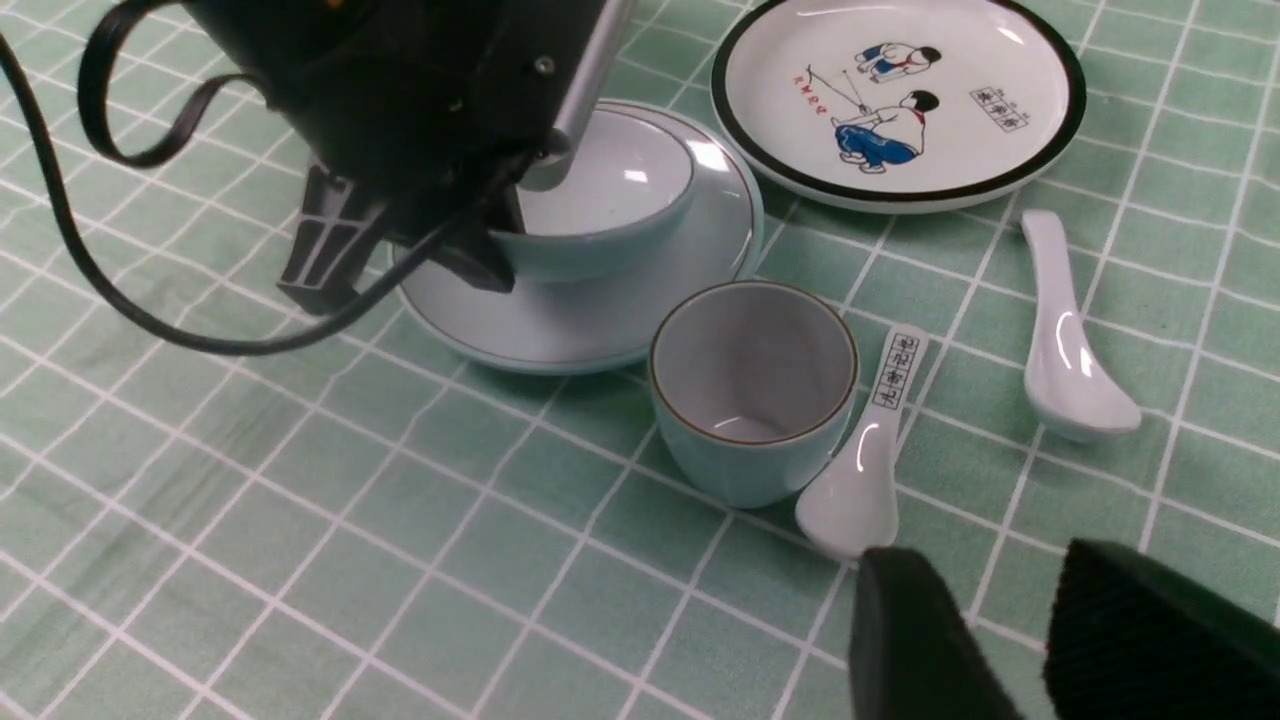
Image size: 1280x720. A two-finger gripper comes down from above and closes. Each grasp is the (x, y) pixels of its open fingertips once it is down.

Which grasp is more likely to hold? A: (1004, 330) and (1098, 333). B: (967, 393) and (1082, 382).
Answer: A

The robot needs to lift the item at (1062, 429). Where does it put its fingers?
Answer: [[1001, 330], [1097, 326]]

